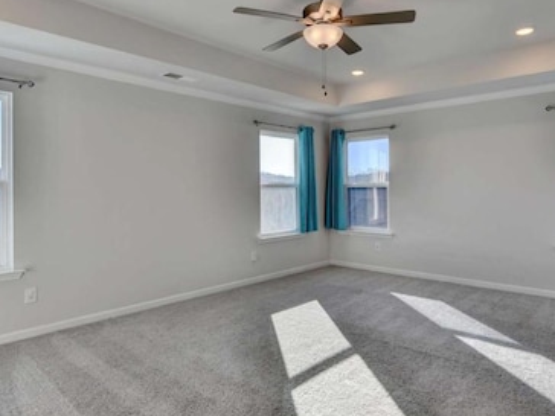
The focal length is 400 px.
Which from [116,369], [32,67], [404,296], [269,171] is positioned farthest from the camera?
[269,171]

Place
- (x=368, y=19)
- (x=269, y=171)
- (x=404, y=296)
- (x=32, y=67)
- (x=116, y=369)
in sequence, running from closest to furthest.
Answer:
1. (x=368, y=19)
2. (x=116, y=369)
3. (x=32, y=67)
4. (x=404, y=296)
5. (x=269, y=171)

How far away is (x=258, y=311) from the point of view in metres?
4.31

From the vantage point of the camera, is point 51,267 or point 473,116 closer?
point 51,267

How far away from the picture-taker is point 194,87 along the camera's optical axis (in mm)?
4765

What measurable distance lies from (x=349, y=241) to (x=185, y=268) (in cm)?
267

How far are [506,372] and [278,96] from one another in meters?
3.84

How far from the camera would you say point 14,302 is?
12.5 ft

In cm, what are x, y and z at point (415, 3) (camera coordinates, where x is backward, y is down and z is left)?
(-302, -161, -109)

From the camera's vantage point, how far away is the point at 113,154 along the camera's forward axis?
430 cm

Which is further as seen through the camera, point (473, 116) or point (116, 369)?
point (473, 116)

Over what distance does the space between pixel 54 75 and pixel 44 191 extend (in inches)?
41.3

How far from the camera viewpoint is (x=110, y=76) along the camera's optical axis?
4.22 meters

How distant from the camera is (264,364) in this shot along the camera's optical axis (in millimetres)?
3033

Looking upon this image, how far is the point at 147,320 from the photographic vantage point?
417cm

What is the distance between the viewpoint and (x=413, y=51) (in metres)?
4.10

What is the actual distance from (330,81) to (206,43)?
76.6 inches

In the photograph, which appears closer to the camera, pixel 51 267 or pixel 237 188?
pixel 51 267

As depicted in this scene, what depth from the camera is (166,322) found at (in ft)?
13.4

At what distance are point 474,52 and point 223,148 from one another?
314cm

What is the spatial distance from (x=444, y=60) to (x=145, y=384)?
4268 mm

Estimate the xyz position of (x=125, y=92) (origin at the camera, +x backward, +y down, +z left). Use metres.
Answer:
(-4.35, -1.20, 1.52)

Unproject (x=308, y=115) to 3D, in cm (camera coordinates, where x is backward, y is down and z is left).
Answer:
(-611, -142, -51)
